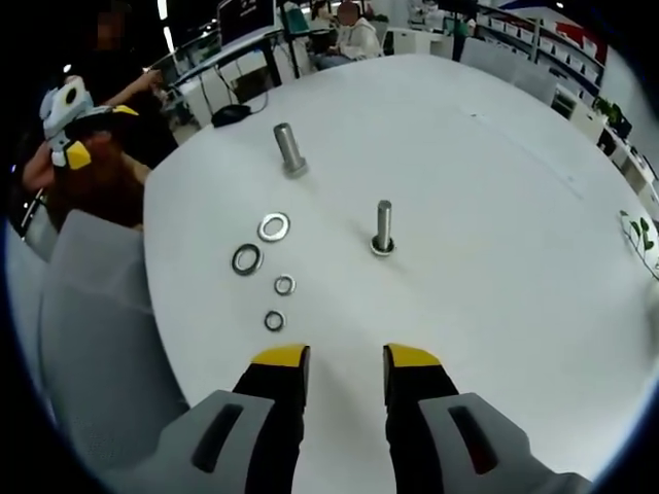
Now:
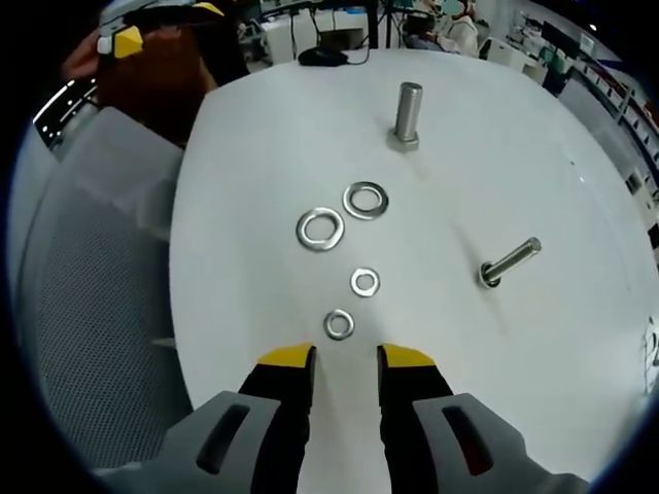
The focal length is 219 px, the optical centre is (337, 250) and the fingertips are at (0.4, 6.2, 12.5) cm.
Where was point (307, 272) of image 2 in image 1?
[244, 292]
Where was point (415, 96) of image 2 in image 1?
[286, 133]
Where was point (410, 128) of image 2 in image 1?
[295, 157]
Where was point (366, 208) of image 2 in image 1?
[275, 232]
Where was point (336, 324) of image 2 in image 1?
[273, 320]
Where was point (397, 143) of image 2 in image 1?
[291, 173]
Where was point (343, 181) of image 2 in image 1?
[256, 218]
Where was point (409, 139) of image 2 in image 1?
[298, 166]
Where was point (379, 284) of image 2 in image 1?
[295, 283]
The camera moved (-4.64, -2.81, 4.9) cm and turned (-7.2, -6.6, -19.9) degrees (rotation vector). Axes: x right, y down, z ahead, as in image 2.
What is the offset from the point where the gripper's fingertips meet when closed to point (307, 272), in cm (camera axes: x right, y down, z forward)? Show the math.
Match in image 1: (244, 292)
Lens distortion: too large to triangulate
Depth by eye ≈ 14.9 cm
Right of the camera = (x − centre x) × depth ÷ focal length = (307 − 337) × 14.9 ÷ 219 = -2.0 cm
Down from the camera = (y − centre y) × depth ÷ focal length = (272 − 250) × 14.9 ÷ 219 = 1.5 cm
Offset = (right, down, depth) − fingertips = (-2.0, 1.5, 14.9) − (0.4, 6.2, 12.5) = (-2.4, -4.7, 2.4) cm
Is that point where the fingertips would close? no
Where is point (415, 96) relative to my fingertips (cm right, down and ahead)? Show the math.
Match in image 1: (286, 133)
Lens distortion: too large to triangulate
Depth by eye ≈ 13.8 cm
Right of the camera ≈ 6.4 cm
Down from the camera ≈ -12.6 cm
Offset = (right, down, depth) − fingertips = (6.4, -12.6, 13.8) − (0.4, 6.2, 12.5) = (6.0, -18.8, 1.3) cm
Is that point where the fingertips would close? no
